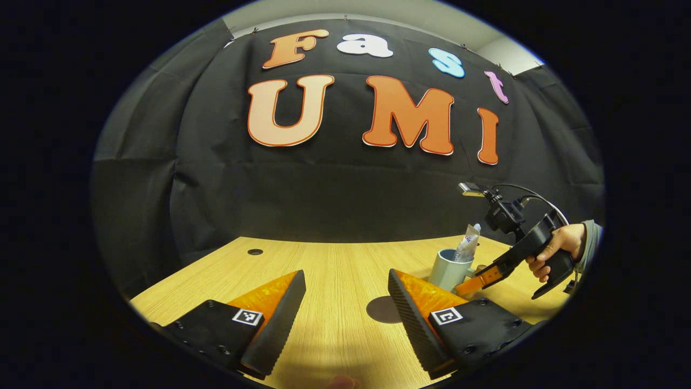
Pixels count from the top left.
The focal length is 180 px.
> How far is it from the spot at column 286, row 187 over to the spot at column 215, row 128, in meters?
0.426 meters.
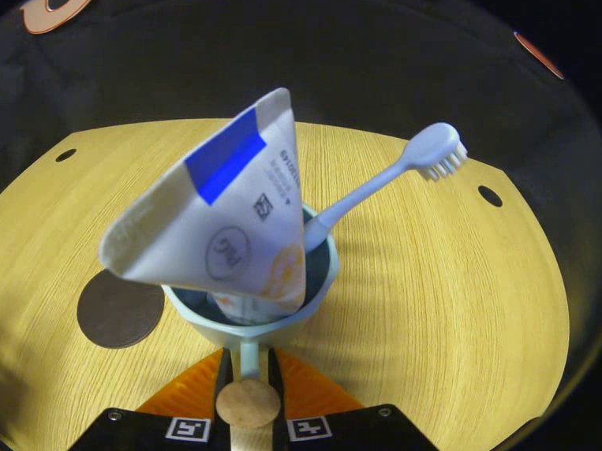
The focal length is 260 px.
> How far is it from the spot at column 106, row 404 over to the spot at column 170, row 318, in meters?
0.106 meters.
